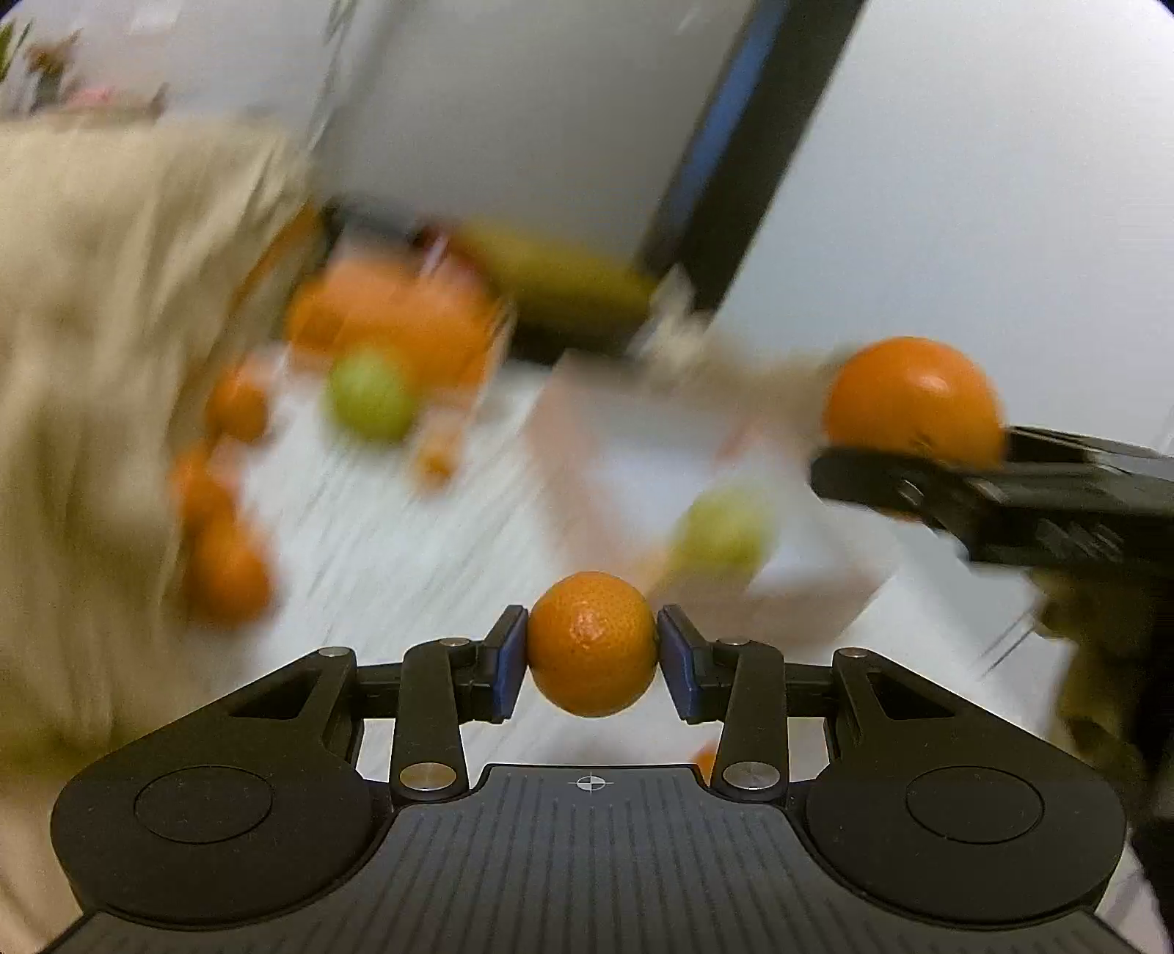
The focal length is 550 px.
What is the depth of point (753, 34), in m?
1.61
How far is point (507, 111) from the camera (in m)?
1.47
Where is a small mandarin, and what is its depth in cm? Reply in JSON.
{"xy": [593, 644], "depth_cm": 13.3}
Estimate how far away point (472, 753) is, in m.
0.21
